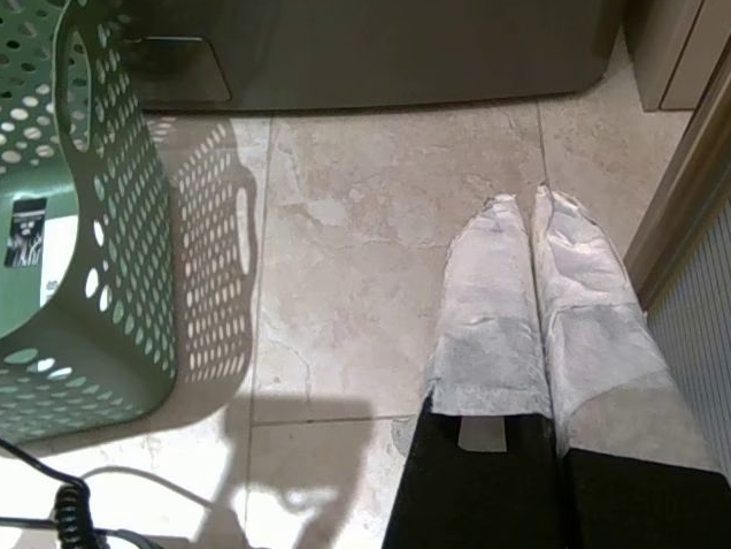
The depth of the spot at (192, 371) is 81.4 cm.
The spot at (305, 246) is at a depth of 86.0 cm.
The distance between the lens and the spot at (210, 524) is 74.0 cm.
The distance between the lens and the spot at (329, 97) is 89.0 cm.
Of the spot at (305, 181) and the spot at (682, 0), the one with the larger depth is the spot at (305, 181).
